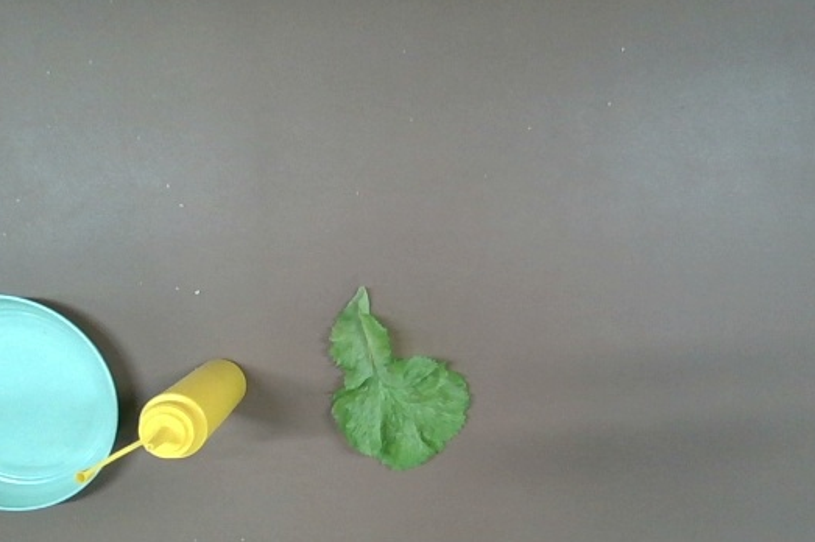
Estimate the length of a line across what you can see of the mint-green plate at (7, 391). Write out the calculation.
Physical size ≈ 19.7 cm
Edge pixels: (7, 296), (7, 510)
Apparent size = 510 − 296 = 214 px
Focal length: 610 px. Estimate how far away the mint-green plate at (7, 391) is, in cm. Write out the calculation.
Distance = focal length × physical size / apparent size = 610 × 19.7 / 214 = 56.2 cm
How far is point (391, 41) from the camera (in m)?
0.507
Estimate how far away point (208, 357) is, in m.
0.551
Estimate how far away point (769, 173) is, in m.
0.529
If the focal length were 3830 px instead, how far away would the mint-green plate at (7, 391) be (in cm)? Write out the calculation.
Distance = focal length × physical size / apparent size = 3830 × 19.7 / 214 = 352.6 cm
